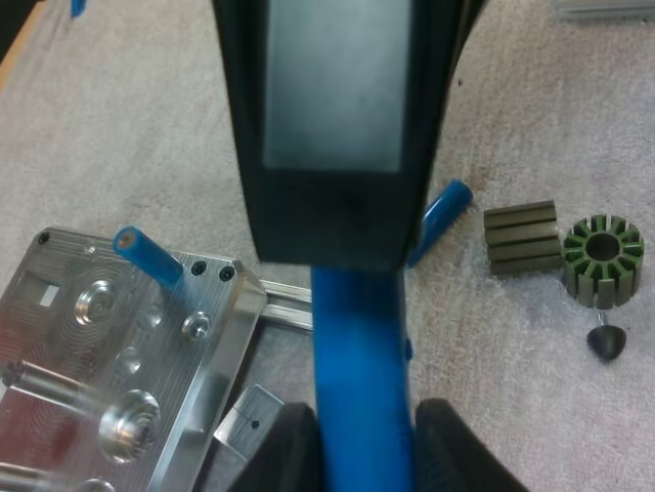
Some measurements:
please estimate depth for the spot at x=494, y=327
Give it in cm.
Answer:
37.4cm
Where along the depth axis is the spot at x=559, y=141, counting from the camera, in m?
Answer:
0.415m
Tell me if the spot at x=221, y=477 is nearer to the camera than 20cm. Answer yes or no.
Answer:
no
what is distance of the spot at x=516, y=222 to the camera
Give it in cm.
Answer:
35.9cm
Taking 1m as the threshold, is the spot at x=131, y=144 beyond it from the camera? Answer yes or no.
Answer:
no
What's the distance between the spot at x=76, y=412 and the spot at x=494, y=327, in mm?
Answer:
256mm
